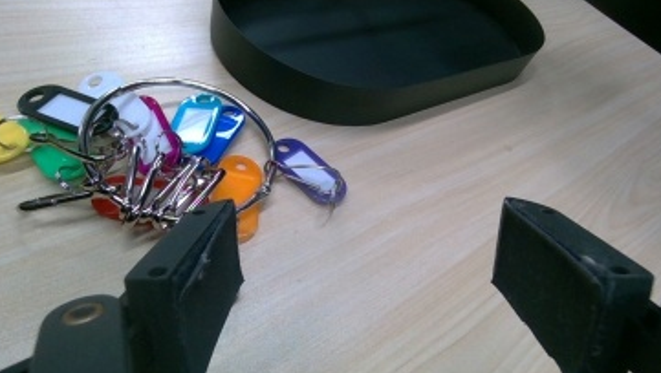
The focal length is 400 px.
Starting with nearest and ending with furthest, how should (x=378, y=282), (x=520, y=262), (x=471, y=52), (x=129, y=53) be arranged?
1. (x=520, y=262)
2. (x=378, y=282)
3. (x=129, y=53)
4. (x=471, y=52)

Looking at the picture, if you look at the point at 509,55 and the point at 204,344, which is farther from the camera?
the point at 509,55

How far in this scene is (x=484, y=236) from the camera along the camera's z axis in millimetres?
218

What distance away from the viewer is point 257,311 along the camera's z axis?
0.157m

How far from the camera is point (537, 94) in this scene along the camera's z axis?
0.338 m

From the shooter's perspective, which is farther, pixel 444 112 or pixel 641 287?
pixel 444 112

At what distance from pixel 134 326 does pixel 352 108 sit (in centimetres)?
18.3

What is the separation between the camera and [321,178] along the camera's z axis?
8.01 inches

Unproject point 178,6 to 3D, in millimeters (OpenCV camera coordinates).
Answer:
(-100, -119, 264)

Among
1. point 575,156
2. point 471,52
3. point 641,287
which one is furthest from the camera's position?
point 471,52

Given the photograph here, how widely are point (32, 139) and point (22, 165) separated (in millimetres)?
13

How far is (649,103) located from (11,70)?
51.6cm

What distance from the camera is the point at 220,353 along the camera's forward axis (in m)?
0.143

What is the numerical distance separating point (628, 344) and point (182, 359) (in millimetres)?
76

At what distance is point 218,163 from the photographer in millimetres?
193

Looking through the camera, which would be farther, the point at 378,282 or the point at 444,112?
the point at 444,112

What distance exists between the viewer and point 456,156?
255 mm

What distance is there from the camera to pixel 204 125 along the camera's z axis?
0.198 metres

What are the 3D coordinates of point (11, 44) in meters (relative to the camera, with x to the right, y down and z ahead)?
(-0.163, -0.072, 0.204)

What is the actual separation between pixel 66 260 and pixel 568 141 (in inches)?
12.97

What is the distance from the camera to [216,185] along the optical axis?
0.580 feet

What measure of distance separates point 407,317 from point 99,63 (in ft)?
0.671

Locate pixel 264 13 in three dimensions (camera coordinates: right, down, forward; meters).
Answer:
(-0.047, -0.122, 0.285)
